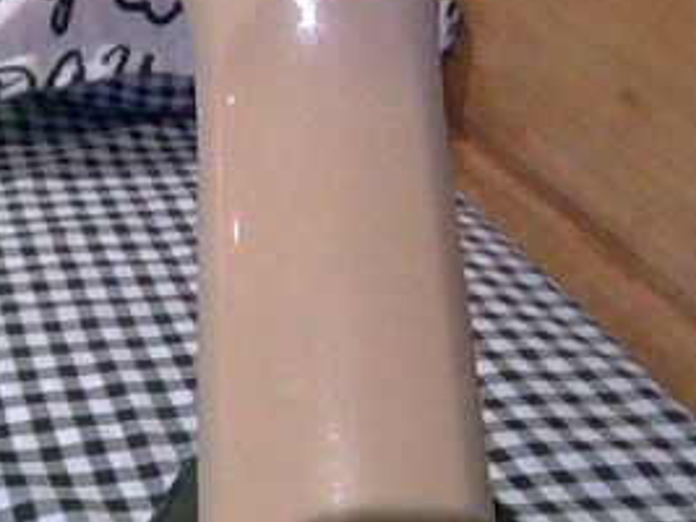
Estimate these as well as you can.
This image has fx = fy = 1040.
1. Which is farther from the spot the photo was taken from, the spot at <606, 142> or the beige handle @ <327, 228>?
the spot at <606, 142>
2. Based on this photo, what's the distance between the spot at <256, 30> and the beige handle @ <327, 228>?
2 centimeters
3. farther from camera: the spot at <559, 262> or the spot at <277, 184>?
the spot at <559, 262>
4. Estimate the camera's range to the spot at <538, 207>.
75 centimeters
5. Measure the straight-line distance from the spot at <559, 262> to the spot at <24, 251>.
36 centimeters
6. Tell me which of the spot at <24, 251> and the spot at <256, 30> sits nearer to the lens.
the spot at <256, 30>
